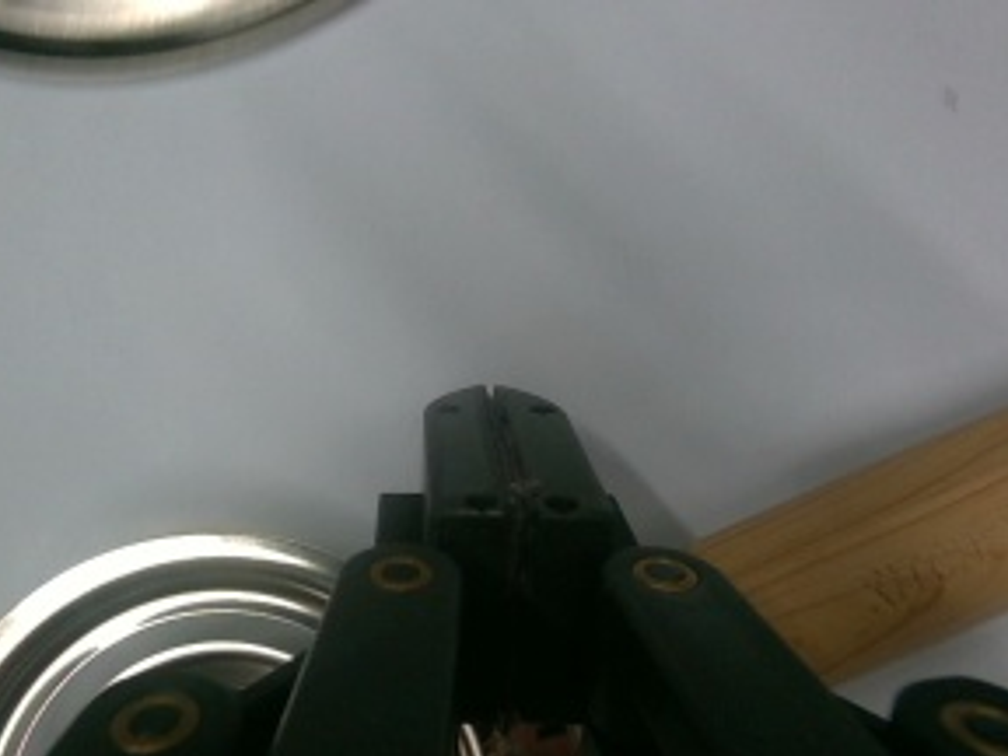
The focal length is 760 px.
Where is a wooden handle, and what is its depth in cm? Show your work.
Location: (904, 551)
Endpoints: (920, 444), (993, 615)
Size in the image = √((993 - 920)² + (615 - 444)²) = 186 px
Physical size ≈ 2.0 cm
Distance from the camera = focal length · physical size / size in the image = 760 · 2.0 / 186 = 8.2 cm
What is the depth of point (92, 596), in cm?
9.0
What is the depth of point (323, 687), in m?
0.058
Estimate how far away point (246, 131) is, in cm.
13.1
